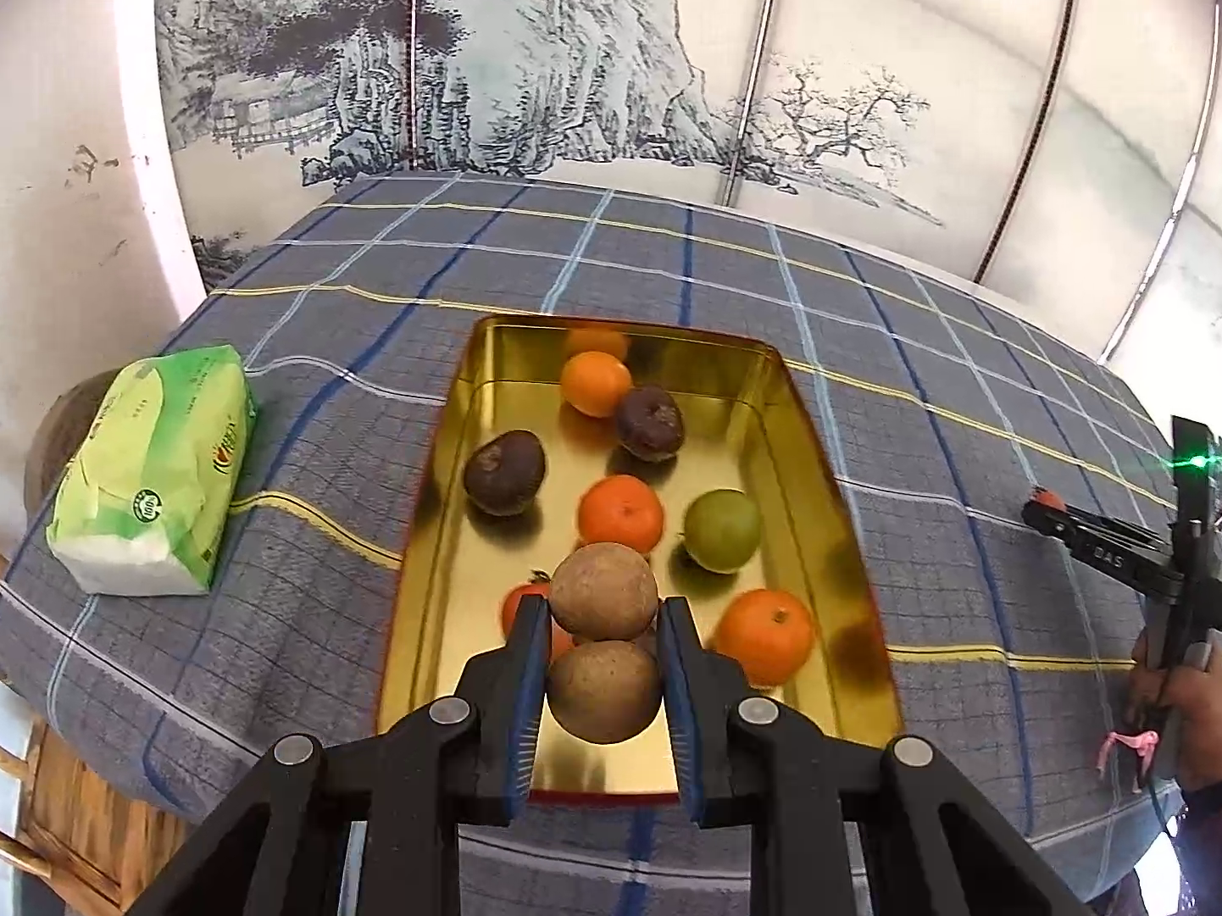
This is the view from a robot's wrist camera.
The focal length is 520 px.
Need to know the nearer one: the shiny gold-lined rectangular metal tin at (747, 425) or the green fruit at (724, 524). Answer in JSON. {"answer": "green fruit"}
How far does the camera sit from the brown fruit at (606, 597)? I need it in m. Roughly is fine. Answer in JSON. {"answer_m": 0.11}
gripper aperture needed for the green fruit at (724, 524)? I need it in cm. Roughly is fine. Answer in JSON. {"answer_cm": 3}
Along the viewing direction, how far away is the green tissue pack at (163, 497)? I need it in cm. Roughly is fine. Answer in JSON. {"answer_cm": 18}
